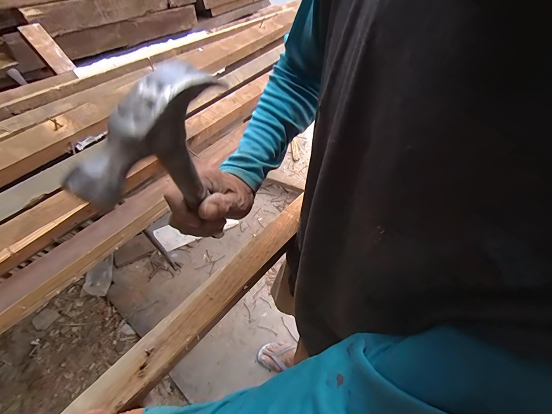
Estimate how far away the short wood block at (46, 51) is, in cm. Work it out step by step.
Edges: (26, 24), (67, 72)
Actual size ~ 17.2 cm
Apparent size = sqrt((67 - 26)**2 + (72 - 24)**2) = 63 px
Focal length ~ 280 px
Distance from the camera = focal length * actual size / apparent size = 280 * 17.2 / 63 = 76.4 cm
